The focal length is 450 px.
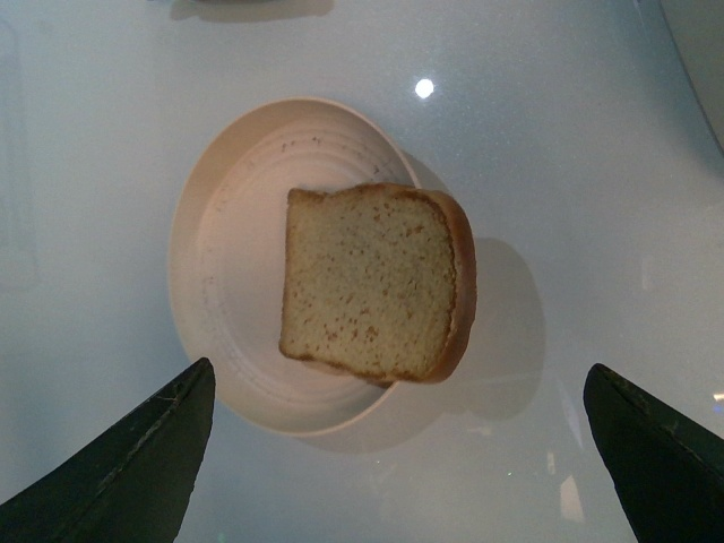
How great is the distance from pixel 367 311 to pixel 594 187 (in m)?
0.14

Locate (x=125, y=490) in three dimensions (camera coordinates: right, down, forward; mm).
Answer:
(-36, 32, 67)

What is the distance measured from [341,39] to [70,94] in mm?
355

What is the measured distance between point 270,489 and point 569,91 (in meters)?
0.34

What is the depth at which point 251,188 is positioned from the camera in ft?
1.13

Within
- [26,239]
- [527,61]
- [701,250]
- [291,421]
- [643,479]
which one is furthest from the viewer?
[26,239]

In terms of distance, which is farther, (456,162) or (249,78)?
(249,78)

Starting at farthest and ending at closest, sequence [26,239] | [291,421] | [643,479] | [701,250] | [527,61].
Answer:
[26,239] → [291,421] → [527,61] → [701,250] → [643,479]

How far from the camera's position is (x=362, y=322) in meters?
0.26

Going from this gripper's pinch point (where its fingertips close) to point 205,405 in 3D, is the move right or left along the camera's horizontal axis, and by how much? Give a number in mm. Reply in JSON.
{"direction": "left", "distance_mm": 41}

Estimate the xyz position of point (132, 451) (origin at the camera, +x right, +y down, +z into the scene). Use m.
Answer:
(-0.036, 0.028, 0.070)

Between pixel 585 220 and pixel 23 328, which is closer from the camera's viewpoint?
pixel 585 220

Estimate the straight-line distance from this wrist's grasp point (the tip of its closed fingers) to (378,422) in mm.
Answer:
216

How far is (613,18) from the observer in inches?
9.45

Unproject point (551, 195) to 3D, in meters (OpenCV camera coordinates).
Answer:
(0.107, -0.046, 0.254)

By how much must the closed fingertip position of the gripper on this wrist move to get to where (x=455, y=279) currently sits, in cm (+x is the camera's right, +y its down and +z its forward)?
(3.6, -2.1, 11.4)

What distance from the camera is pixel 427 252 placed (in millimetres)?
226

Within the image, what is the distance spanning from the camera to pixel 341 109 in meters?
0.28

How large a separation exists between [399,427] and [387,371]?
2.89 inches

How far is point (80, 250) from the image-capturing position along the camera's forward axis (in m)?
0.48

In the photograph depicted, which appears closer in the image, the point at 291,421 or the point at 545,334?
the point at 545,334

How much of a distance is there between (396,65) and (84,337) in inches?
16.40

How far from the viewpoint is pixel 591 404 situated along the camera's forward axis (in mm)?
99

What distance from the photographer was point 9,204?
0.56m

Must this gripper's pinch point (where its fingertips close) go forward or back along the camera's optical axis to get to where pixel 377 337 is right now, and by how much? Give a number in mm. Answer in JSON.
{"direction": "forward", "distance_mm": 147}

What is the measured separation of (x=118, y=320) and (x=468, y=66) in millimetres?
392

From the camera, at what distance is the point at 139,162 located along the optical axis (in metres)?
0.43
